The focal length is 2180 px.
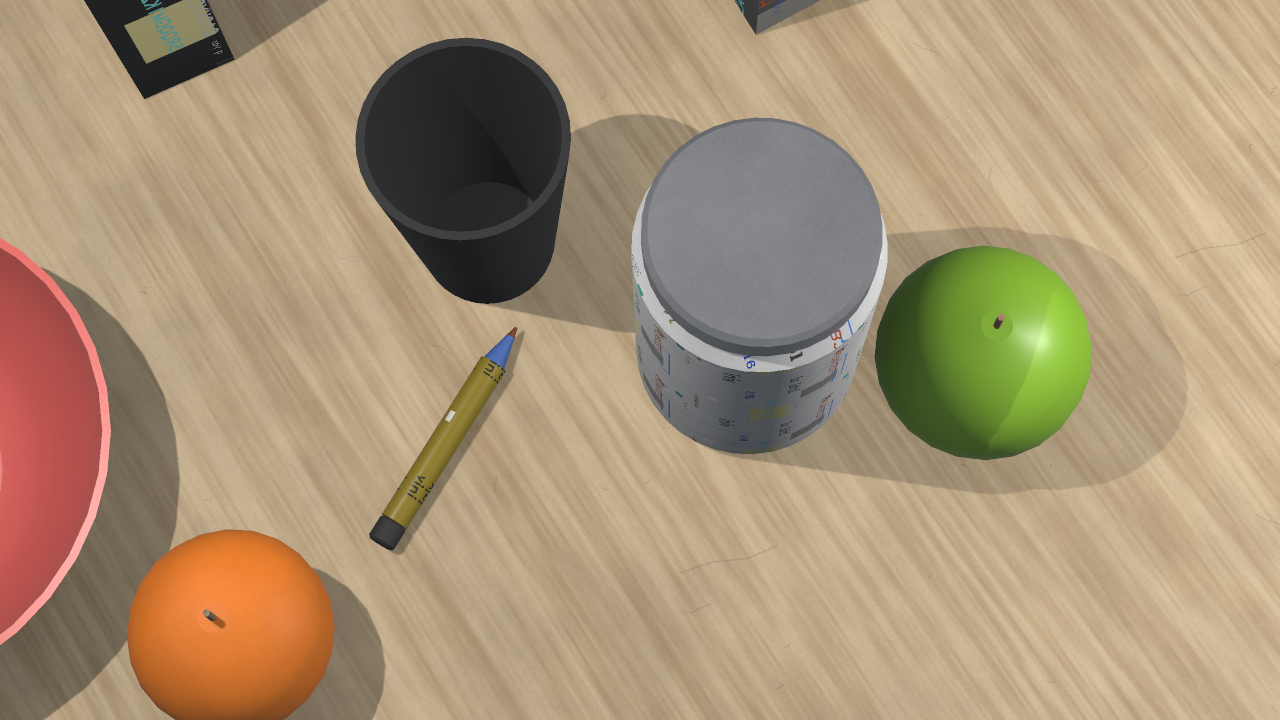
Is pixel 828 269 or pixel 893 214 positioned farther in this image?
pixel 893 214

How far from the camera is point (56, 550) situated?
78.1 centimetres

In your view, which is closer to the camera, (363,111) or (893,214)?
(363,111)

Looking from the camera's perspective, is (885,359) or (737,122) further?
(885,359)

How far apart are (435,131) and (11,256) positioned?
0.159 m

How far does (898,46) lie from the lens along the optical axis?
85.8 cm

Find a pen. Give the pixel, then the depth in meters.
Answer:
[442,445], 0.806 meters

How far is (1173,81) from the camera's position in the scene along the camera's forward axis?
85.3cm

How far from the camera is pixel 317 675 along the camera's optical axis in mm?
757

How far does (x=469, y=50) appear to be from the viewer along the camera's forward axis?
2.443 ft

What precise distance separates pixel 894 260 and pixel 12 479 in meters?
0.342

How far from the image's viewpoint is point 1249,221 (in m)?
0.837

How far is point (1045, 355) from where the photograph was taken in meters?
0.754

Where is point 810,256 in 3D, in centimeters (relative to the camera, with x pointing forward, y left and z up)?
(68.4, -5.4, 3.2)

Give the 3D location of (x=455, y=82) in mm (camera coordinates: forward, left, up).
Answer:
(765, 65, 97)

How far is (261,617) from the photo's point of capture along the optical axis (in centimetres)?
73.7

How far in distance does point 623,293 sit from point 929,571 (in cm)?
15.6

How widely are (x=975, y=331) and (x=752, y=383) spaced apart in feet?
0.302
